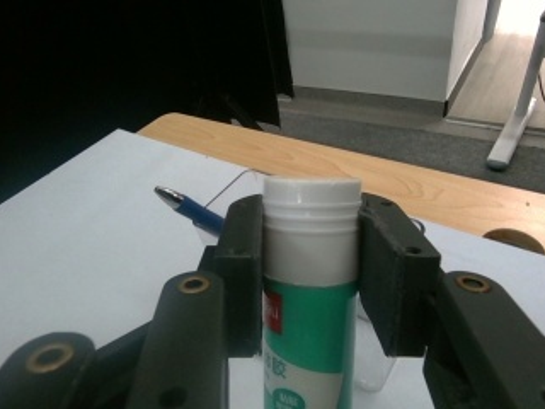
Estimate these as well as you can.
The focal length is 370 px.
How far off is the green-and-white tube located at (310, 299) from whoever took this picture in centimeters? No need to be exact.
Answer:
around 9 centimetres
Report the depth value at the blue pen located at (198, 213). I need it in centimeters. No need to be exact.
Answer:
around 23 centimetres
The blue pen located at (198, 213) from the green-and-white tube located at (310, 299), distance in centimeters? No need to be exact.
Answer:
around 15 centimetres
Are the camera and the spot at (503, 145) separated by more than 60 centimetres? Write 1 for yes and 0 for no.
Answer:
1
